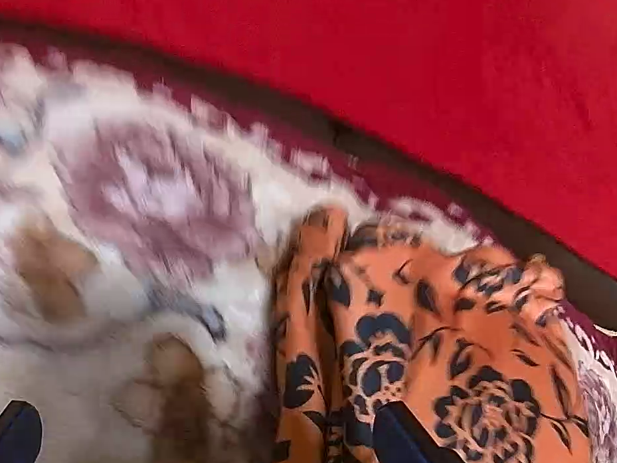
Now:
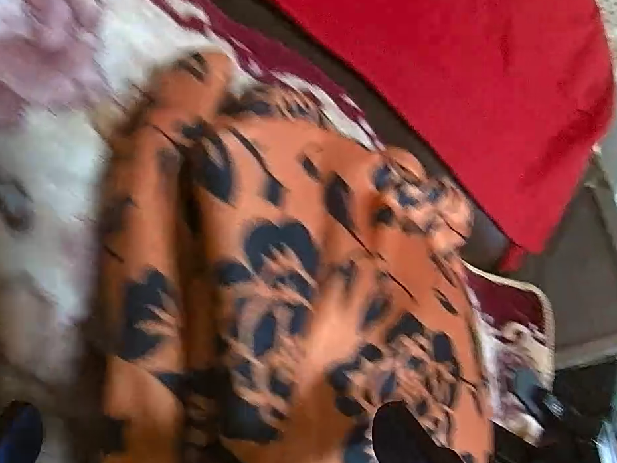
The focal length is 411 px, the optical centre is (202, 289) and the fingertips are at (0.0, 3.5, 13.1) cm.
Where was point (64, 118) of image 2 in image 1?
[239, 267]
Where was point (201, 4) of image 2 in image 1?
[323, 153]
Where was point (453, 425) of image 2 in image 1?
[532, 450]
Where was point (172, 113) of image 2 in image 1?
[307, 257]
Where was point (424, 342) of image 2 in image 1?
[504, 386]
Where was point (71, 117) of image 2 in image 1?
[243, 266]
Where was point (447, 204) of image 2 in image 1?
[531, 279]
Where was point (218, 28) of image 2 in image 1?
[340, 171]
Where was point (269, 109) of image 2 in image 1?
[373, 242]
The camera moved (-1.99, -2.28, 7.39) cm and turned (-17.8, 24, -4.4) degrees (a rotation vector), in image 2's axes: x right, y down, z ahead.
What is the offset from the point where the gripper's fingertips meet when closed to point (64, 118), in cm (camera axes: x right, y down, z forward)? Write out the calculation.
Same point in image 1: (239, 267)
Lens distortion: too large to triangulate
Estimated depth ~ 13.9 cm
Right of the camera ~ -5.2 cm
Down from the camera ~ -6.5 cm
Offset = (right, down, depth) - fingertips = (-5.2, -6.5, 13.9) - (0.0, 3.5, 13.1) = (-5.2, -10.0, 0.8) cm
Between the fingers? no
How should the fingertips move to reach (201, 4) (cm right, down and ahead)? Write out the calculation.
Same point in image 1: (323, 153)
Lens distortion: too large to triangulate
Estimated depth ~ 24.2 cm
Right of the camera ~ -0.1 cm
Down from the camera ~ -20.4 cm
Offset = (right, down, depth) - fingertips = (-0.1, -20.4, 24.2) - (0.0, 3.5, 13.1) = (-0.1, -23.9, 11.1) cm
Between the fingers? no
